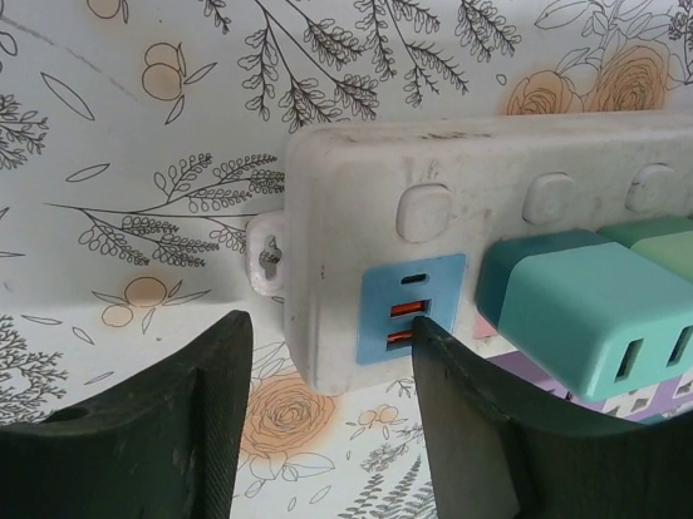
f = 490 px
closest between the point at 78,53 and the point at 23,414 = point at 78,53
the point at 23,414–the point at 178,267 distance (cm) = 6.7
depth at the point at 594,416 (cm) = 7.5
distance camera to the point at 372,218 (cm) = 12.5
